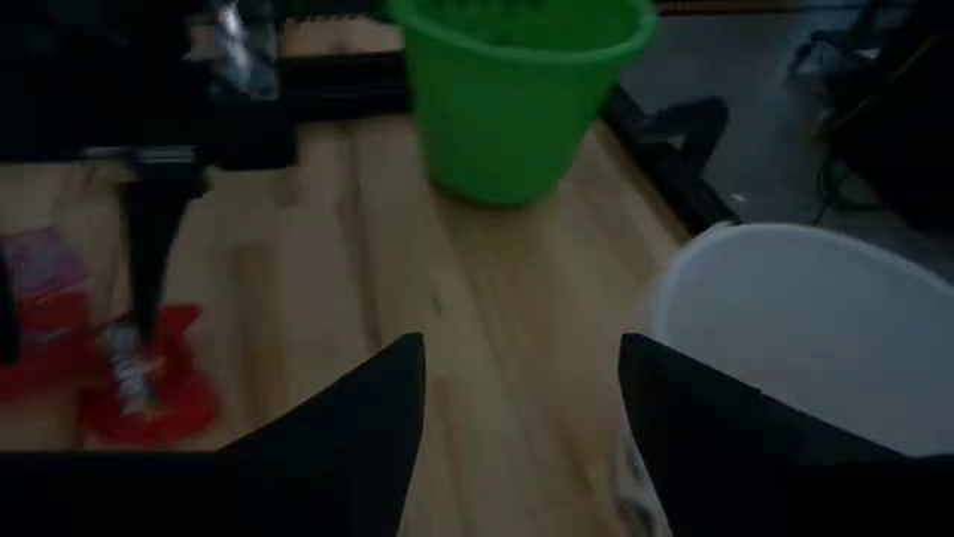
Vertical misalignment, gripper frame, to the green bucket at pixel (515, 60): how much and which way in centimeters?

up: 7.0 cm

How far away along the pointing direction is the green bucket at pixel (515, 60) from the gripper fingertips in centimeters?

16.5 cm

